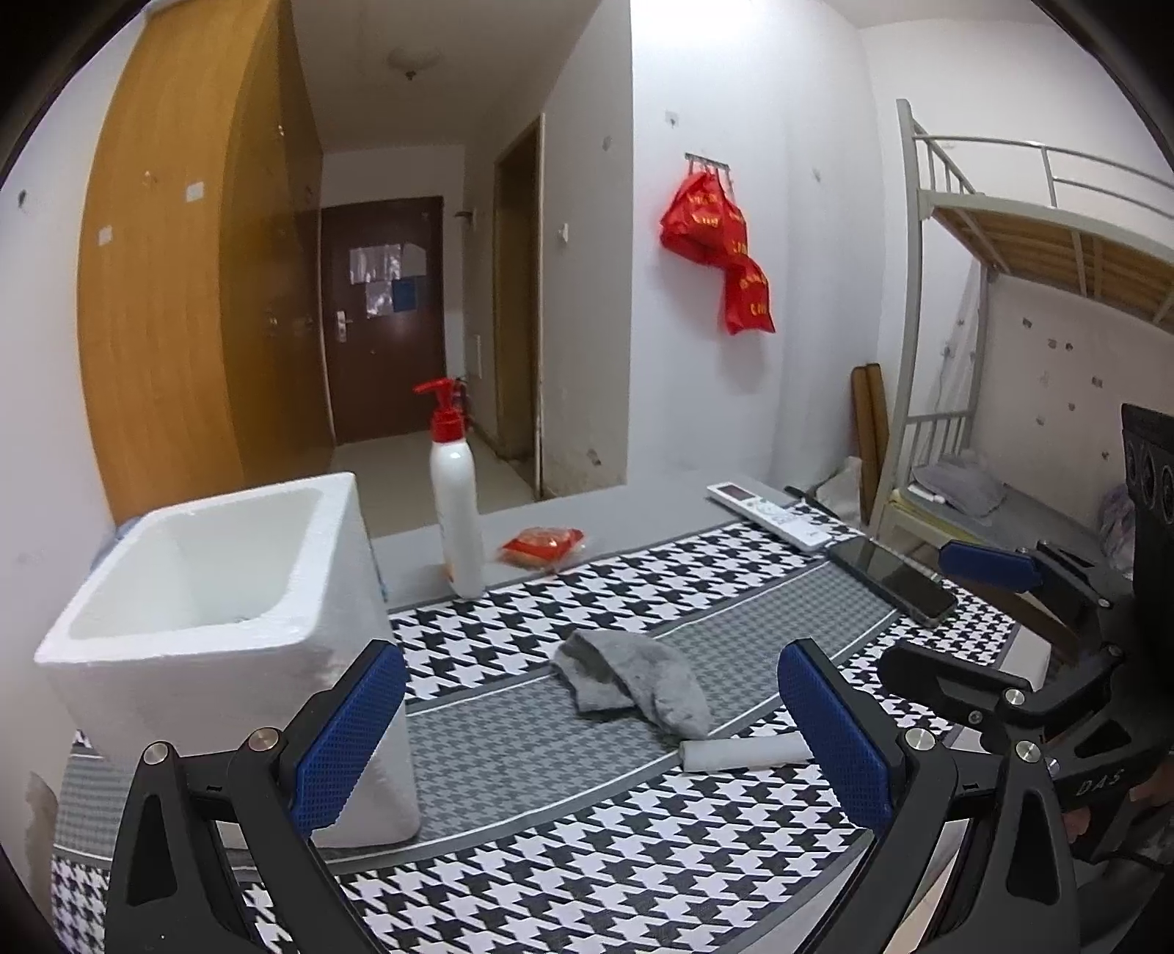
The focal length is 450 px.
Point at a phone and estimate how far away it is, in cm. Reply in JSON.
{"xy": [892, 580], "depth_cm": 40.4}
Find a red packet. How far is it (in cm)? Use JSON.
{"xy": [544, 547], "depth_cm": 45.8}
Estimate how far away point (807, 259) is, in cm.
156.3
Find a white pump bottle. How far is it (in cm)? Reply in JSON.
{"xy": [457, 499], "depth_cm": 36.8}
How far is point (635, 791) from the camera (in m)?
0.235
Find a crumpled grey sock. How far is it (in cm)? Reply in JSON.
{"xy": [635, 683], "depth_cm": 29.1}
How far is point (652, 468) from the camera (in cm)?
161.4
